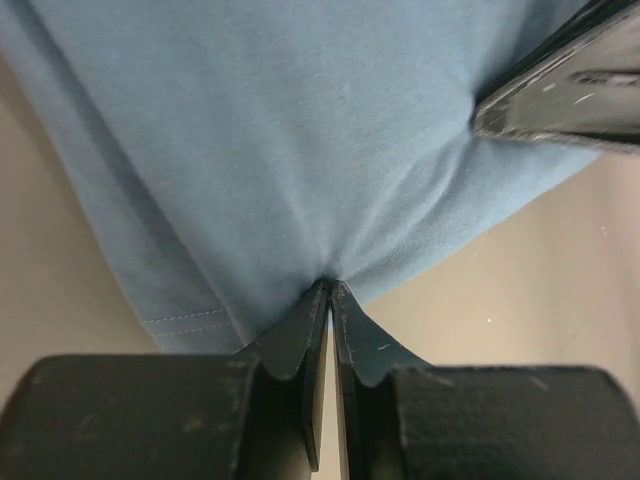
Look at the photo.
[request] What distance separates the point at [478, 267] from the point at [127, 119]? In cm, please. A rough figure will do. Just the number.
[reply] 17
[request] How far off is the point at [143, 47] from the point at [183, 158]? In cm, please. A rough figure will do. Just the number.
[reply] 3
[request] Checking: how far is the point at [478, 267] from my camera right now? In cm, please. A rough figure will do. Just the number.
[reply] 20
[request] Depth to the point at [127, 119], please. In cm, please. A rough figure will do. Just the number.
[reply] 10
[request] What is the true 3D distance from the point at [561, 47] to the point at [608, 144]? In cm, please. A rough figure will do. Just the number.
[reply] 4
